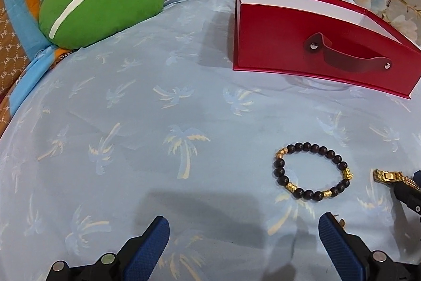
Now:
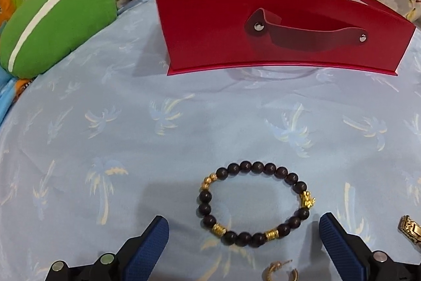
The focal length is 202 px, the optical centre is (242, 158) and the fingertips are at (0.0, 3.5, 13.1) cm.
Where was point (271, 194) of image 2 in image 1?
[324, 168]
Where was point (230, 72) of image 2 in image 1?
[286, 78]
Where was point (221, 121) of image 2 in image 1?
[285, 113]
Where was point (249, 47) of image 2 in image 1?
[304, 61]
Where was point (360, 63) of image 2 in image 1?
[382, 85]
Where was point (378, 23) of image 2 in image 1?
[402, 55]
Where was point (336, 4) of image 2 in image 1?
[373, 38]
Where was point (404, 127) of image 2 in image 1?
[412, 139]
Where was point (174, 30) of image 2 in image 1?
[248, 35]
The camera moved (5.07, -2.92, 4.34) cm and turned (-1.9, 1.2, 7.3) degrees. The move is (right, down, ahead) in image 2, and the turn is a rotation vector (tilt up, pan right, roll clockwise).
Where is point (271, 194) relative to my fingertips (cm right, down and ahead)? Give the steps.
In image 1: (324, 168)
Lens distortion: too large to triangulate
Estimated depth ≈ 12.8 cm
Right of the camera = (x - centre x) * depth / focal length = (271 - 242) * 12.8 / 202 = 1.8 cm
Down from the camera = (y - centre y) * depth / focal length = (194 - 158) * 12.8 / 202 = 2.3 cm
Offset = (right, down, depth) - fingertips = (1.8, 2.3, 12.8) - (0.0, 3.5, 13.1) = (1.8, -1.2, -0.3) cm
Would closing now pinch that exact spot? maybe
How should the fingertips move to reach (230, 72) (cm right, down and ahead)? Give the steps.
In image 1: (286, 78)
Lens distortion: too large to triangulate
Estimated depth ≈ 19.8 cm
Right of the camera ≈ -1.2 cm
Down from the camera ≈ -9.0 cm
Offset = (right, down, depth) - fingertips = (-1.2, -9.0, 19.8) - (0.0, 3.5, 13.1) = (-1.2, -12.5, 6.7) cm
Would closing now pinch that exact spot? no
